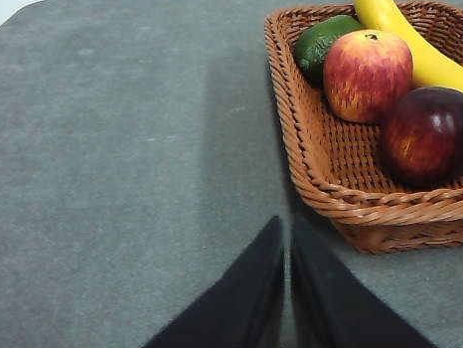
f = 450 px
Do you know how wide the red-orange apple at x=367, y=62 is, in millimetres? 67
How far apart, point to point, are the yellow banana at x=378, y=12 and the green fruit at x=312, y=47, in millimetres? 72
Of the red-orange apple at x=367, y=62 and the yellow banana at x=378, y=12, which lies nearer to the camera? red-orange apple
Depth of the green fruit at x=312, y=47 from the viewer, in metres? 0.39
